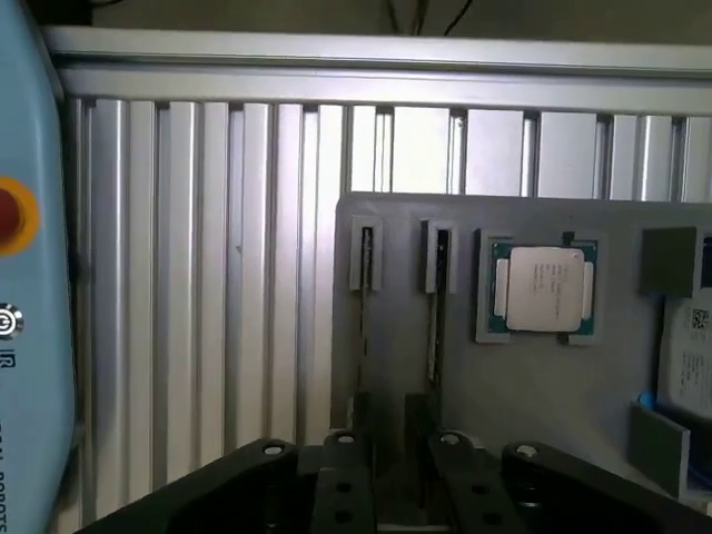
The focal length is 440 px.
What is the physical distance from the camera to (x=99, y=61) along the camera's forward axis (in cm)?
23.5

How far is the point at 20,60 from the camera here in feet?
0.647

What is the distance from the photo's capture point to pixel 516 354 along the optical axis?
0.232 m

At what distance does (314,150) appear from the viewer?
0.237 m

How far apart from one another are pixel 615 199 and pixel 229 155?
0.680 ft

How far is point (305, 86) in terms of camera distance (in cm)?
23.3

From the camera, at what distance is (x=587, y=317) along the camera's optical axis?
0.219 metres

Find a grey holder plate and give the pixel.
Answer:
(446,389)

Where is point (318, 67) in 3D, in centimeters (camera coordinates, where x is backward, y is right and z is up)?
(-23.5, -2.0, 11.0)

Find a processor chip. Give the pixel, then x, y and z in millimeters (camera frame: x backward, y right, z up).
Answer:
(541, 290), at (-217, 92, -9)

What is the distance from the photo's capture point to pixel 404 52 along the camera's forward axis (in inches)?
9.05

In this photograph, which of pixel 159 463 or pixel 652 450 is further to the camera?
pixel 159 463

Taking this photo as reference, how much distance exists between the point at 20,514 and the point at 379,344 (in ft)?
0.634

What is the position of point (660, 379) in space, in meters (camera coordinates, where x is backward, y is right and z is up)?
(-0.224, 0.158, -0.056)

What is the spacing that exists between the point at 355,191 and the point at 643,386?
186 millimetres

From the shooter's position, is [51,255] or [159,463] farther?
[159,463]

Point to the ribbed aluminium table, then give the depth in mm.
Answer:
(199, 279), 238 mm

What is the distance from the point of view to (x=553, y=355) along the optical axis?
0.232 meters

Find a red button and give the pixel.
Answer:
[15, 211]

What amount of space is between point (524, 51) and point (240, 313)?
207 mm
